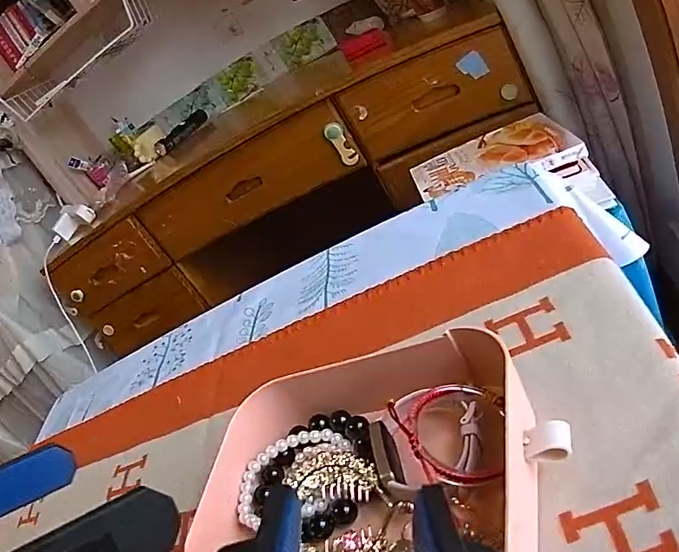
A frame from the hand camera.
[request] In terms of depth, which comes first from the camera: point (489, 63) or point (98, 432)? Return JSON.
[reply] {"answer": "point (98, 432)"}
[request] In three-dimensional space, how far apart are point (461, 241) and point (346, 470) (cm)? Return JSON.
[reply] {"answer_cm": 23.3}
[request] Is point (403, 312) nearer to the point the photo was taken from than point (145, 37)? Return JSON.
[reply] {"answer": true}
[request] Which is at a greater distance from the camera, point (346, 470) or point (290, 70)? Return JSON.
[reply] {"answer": "point (290, 70)"}
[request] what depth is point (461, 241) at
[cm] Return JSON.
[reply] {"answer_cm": 43.4}
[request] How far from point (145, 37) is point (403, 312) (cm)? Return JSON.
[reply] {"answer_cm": 139.1}
